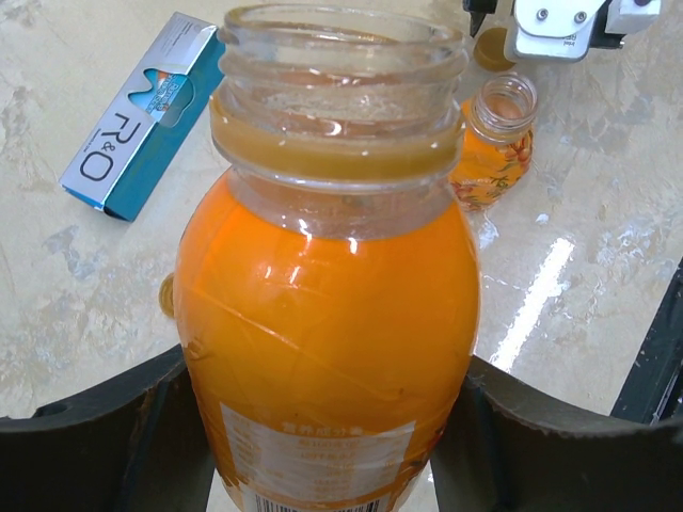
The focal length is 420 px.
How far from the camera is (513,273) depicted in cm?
33.2

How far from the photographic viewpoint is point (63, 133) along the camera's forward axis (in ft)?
1.287

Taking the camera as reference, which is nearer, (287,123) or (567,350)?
(287,123)

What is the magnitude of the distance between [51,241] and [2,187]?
7.9 centimetres

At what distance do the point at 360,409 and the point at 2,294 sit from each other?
1.353 ft

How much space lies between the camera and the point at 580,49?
222 mm

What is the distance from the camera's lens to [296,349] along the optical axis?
68mm

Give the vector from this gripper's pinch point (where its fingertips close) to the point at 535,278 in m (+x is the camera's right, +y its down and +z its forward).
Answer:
(0.157, -0.009, 0.182)

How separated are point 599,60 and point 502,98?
20.1 centimetres

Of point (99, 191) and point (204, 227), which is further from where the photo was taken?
point (99, 191)

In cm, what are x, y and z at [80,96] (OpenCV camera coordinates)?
(-26.2, -15.9, 40.2)

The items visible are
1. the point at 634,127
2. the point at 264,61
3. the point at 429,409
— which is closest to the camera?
the point at 264,61

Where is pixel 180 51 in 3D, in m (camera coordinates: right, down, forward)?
(-0.146, -0.181, 0.358)

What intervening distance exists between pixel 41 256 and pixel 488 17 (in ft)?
1.529

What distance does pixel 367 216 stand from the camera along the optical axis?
0.068m

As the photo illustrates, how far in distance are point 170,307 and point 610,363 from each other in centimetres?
34.9

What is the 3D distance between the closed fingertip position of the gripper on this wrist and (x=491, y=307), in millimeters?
216

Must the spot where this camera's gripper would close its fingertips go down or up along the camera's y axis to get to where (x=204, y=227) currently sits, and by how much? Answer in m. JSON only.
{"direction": "up", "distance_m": 0.030}

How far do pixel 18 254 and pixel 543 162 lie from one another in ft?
1.529

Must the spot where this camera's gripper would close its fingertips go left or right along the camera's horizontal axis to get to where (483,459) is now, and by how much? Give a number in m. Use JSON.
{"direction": "right", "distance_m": 0.034}

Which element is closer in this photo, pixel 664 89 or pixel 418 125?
pixel 418 125

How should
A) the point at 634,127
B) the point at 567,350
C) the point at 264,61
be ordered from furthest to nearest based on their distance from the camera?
1. the point at 634,127
2. the point at 567,350
3. the point at 264,61

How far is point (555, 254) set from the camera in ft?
1.096

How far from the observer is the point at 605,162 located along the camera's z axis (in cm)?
35.1

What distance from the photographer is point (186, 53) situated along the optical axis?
35.7 cm

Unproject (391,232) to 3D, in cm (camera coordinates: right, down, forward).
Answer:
(0.7, -0.5, 6.9)

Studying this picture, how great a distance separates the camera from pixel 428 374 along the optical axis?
3.00 inches
